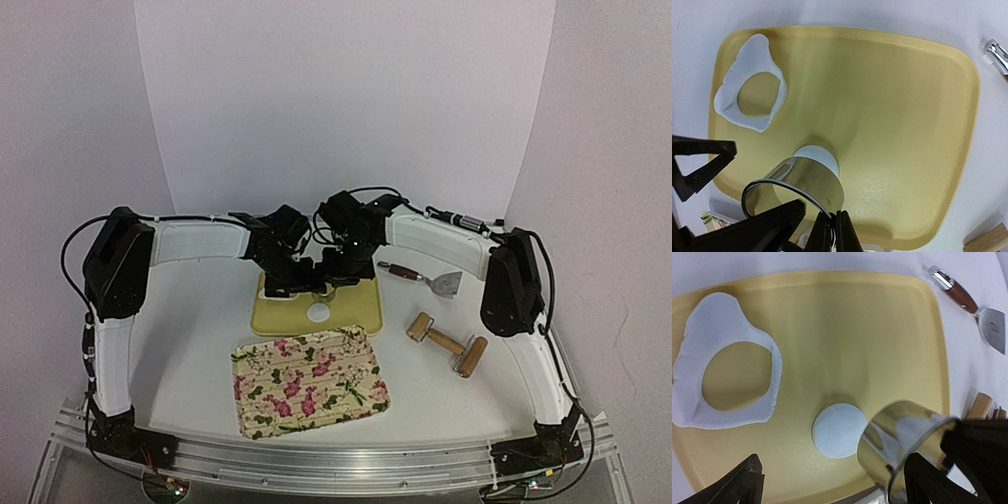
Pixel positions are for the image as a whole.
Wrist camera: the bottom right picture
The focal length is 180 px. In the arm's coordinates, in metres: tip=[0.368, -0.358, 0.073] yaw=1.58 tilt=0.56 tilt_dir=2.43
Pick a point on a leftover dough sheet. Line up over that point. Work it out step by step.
Leftover dough sheet: pixel (714, 321)
Where the gripper would land: (808, 430)
Gap right in the image: about -0.079 m
Gap up in the image: about 0.095 m
Image right, in the arm's axes = (cos(yaw), sin(yaw)) = (cos(1.58), sin(1.58)) = (-0.009, 1.000)
Image up, in the arm's axes = (-sin(yaw), cos(yaw)) = (-1.000, -0.009)
Move = gap right * image right + gap up * image up = -0.079 * (-0.009, 1.000) + 0.095 * (-1.000, -0.009) = (-0.094, -0.080) m
New position = tip + move = (0.368, -0.358) + (-0.094, -0.080) = (0.274, -0.438) m
Length of the move = sqrt((-0.094)^2 + (-0.080)^2) = 0.123 m
Lined up before moving (within 0.02 m)? 0.123 >= 0.02, so no
